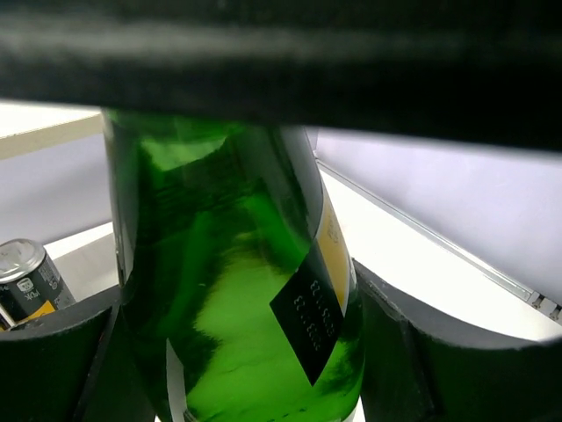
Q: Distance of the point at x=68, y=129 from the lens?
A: In camera coordinates, the point at x=68, y=129 has a depth of 26.2 centimeters.
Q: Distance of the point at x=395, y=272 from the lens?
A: In camera coordinates, the point at x=395, y=272 has a depth of 61.1 centimeters.
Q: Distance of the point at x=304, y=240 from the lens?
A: In camera coordinates, the point at x=304, y=240 has a depth of 8.3 centimeters.
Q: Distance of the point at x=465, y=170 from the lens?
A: In camera coordinates, the point at x=465, y=170 has a depth of 69.3 centimeters.
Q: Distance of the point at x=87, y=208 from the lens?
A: In camera coordinates, the point at x=87, y=208 has a depth of 63.9 centimeters.
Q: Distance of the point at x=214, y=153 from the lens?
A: In camera coordinates, the point at x=214, y=153 has a depth of 7.0 centimeters.
